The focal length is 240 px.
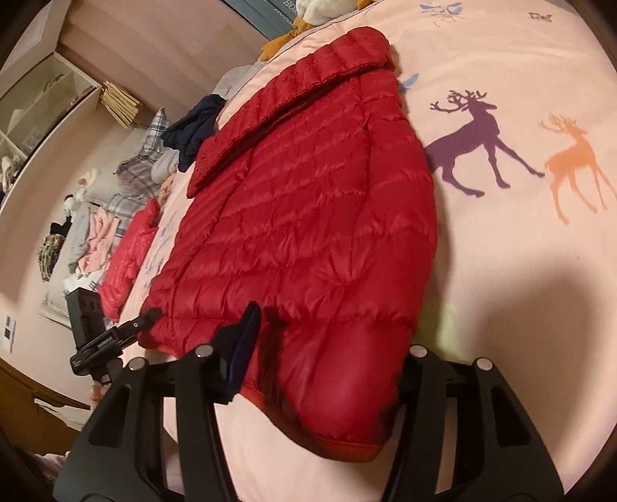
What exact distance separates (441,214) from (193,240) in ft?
0.859

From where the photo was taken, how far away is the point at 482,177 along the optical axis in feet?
0.332

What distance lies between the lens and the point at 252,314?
0.349ft

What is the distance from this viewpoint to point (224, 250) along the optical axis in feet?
0.604

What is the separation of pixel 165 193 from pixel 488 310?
1117 mm

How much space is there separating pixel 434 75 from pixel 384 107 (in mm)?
89

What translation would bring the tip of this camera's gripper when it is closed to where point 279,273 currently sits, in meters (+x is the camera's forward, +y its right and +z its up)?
(0.005, -0.018, 0.021)

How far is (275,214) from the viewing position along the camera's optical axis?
17.2cm

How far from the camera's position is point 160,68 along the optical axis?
3.394 ft

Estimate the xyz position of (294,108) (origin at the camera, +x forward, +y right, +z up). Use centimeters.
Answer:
(26.0, -1.8, 17.0)

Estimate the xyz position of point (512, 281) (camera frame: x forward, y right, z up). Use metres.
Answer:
(0.073, 0.087, -0.015)

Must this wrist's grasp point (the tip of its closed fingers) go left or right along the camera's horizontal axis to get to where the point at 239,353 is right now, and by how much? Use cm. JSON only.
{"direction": "left", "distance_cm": 2.7}

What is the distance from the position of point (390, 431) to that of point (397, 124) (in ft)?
0.582

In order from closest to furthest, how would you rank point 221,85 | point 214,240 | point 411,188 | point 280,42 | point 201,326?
1. point 411,188
2. point 201,326
3. point 214,240
4. point 280,42
5. point 221,85

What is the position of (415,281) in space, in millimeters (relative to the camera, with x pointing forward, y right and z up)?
(85, 41, -14)

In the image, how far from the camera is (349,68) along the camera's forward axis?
0.206 metres

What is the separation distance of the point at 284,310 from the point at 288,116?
0.815 feet

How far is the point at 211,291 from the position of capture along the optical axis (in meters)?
0.159

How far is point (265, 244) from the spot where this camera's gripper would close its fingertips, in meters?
0.055

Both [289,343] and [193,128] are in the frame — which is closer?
[289,343]

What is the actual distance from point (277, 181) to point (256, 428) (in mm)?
191

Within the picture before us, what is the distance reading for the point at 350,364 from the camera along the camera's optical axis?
0.071m

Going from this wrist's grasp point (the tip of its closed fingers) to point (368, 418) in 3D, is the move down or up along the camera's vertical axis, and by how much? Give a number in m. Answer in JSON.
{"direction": "down", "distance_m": 0.019}

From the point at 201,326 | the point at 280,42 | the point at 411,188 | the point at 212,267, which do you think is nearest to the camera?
the point at 411,188

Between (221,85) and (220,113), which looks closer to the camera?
(220,113)

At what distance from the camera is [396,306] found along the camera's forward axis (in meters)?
0.081

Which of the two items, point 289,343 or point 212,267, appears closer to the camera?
point 289,343
